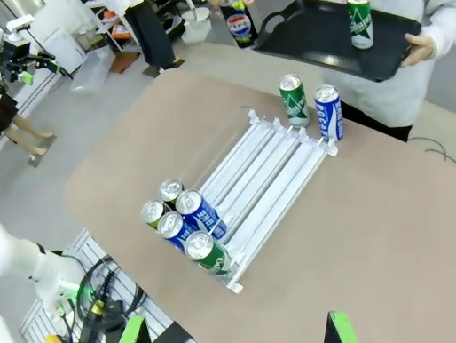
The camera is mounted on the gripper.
Q1. If objects in the photo were listed from top to bottom, which of the Chilsung can located at (291, 87) or the green can located at (202, 249) would come earlier?
A1. The Chilsung can

Q2. Starting above the green can located at (202, 249), does the gripper need to move left in the image to reach the Chilsung can located at (291, 87)?
A2. No

Q3. Cropping slivers off the image's lower edge, which object is lost sooner, the green can located at (202, 249) or the Chilsung can located at (291, 87)?
A3. The green can

